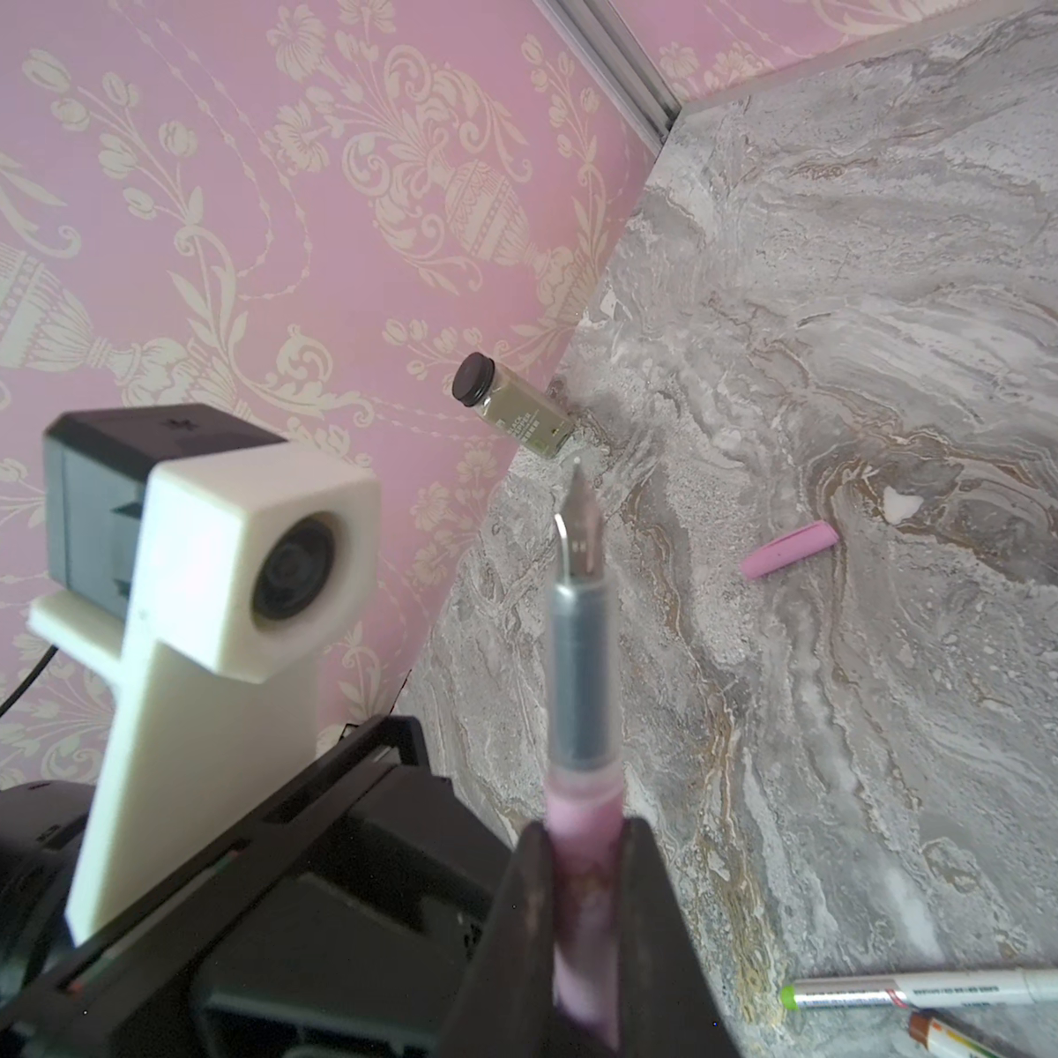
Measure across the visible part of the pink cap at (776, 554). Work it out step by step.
Physical size ≈ 5.8 cm
Edges: (740, 571), (835, 529)
Size in pixels = √((835 - 740)² + (571 - 529)²) = 104 px
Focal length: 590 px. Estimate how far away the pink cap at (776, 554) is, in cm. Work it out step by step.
Depth = focal length × physical size / size in pixels = 590 × 5.8 / 104 = 32.9 cm
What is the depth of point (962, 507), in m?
0.297
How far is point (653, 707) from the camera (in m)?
0.384
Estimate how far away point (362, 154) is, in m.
0.525
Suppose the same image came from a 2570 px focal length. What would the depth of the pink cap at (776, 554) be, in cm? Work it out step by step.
Depth = focal length × physical size / size in pixels = 2570 × 5.8 / 104 = 143.3 cm
